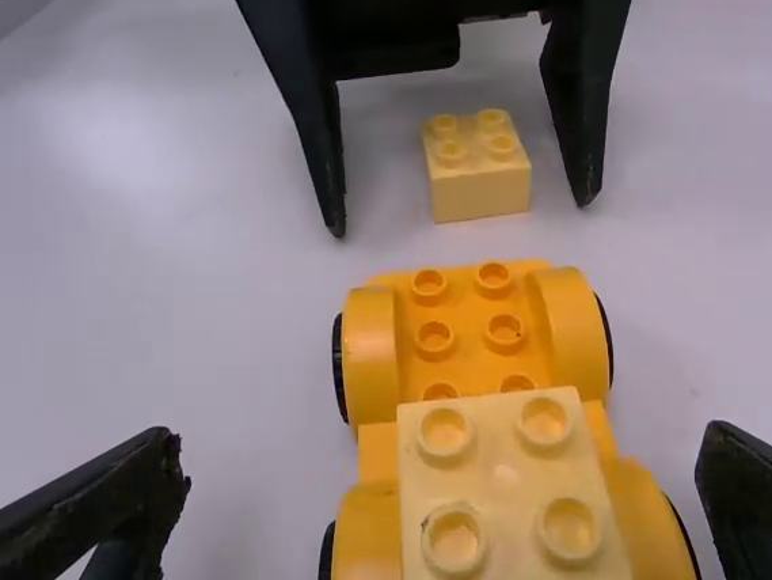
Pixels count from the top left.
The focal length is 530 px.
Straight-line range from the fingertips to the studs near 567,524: 0.03 m.
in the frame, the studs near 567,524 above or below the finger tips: Below.
